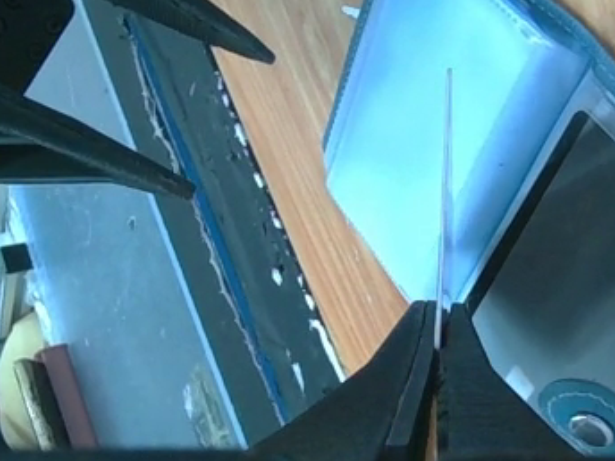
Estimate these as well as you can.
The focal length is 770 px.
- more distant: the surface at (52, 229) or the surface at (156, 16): the surface at (52, 229)
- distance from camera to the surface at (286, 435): 0.09 m
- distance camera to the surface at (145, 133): 0.44 m
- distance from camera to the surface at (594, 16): 0.17 m
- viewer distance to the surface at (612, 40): 0.16 m
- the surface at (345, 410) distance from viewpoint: 0.09 m
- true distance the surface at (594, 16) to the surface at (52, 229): 0.60 m
